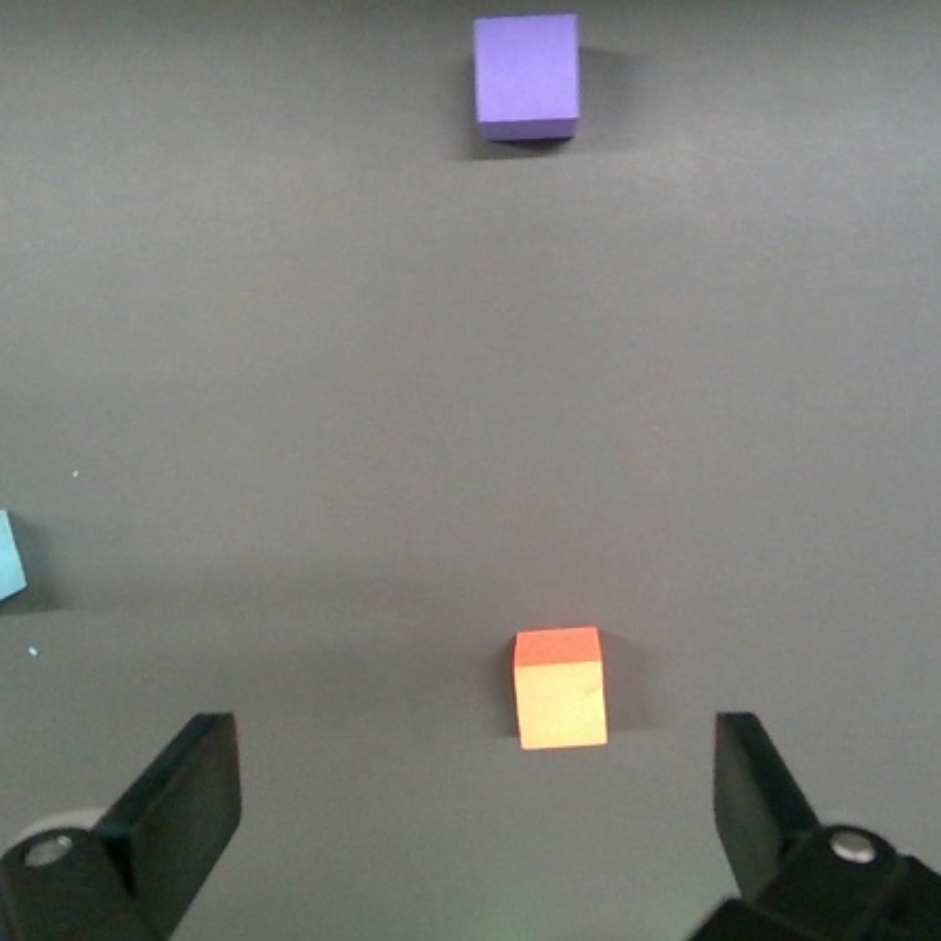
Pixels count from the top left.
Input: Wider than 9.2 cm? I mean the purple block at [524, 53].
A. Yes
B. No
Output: B
